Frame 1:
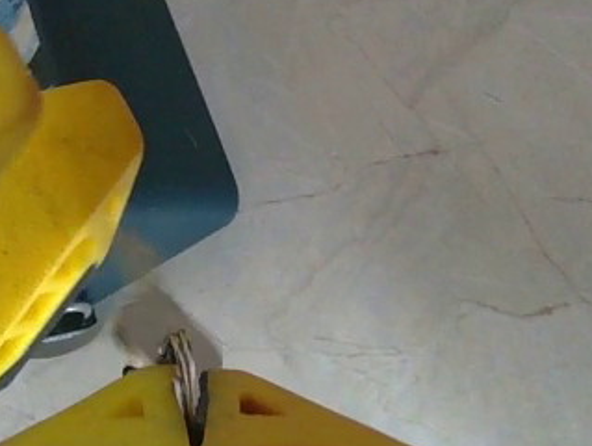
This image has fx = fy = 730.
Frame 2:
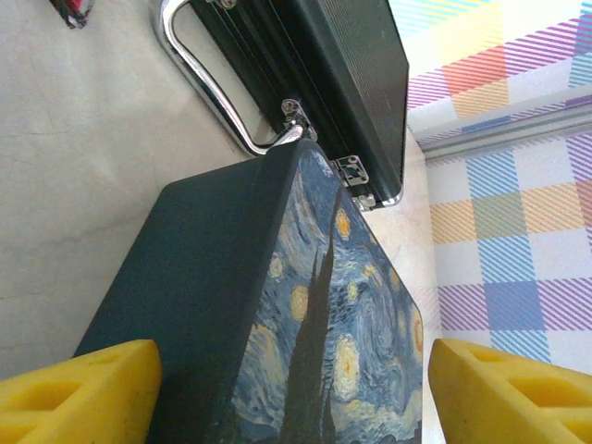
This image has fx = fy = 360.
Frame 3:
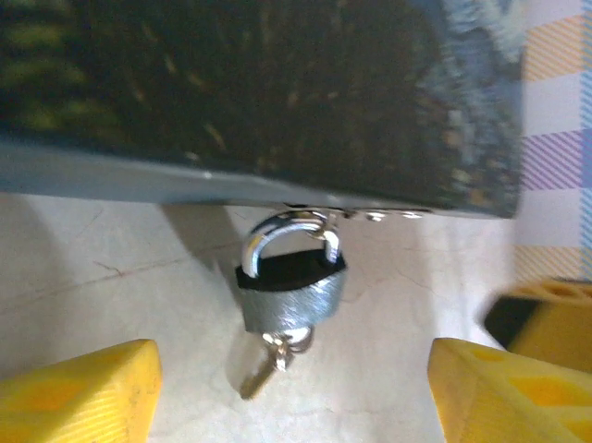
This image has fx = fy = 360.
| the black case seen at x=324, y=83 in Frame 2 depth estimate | 20.8 cm |
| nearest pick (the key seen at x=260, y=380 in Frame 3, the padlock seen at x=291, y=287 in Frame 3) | the padlock |
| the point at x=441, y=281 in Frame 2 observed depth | 74.4 cm |
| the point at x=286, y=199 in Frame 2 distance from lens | 11.6 cm |
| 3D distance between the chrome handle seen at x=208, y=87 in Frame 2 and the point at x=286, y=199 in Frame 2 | 10.7 cm |
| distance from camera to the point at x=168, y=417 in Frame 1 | 7.9 cm |
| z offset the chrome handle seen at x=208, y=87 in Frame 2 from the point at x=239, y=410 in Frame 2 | 10.8 cm |
